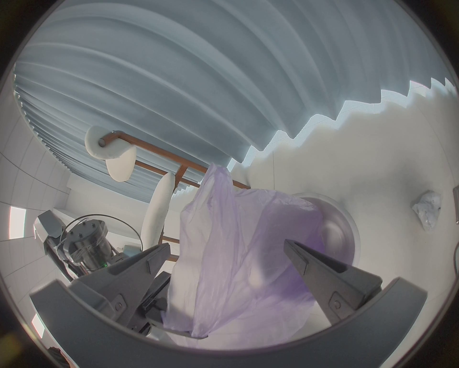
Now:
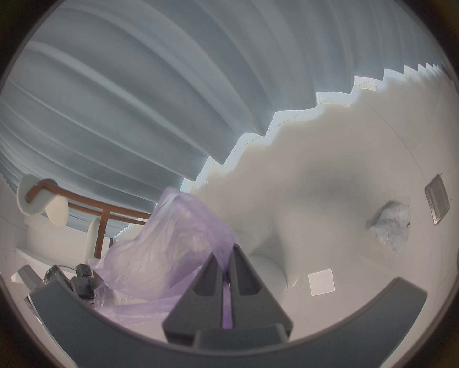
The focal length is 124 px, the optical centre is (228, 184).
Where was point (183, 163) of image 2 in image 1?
[257, 133]
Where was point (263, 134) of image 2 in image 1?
[334, 118]
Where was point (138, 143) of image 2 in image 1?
[223, 108]
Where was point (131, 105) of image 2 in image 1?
[221, 73]
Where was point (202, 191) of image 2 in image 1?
[267, 161]
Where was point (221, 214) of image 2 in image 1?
[288, 182]
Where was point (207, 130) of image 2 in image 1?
[289, 106]
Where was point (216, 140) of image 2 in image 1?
[294, 116]
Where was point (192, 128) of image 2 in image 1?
[278, 101]
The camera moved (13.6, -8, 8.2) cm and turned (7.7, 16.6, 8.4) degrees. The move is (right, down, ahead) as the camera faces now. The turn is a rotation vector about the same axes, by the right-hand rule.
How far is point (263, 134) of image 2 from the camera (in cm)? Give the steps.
In image 1: (334, 118)
Lens distortion: too large to triangulate
Estimated depth ≈ 41.2 cm
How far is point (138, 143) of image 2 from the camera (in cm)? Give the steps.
In image 1: (223, 108)
Lens distortion: too large to triangulate
Estimated depth ≈ 37.8 cm
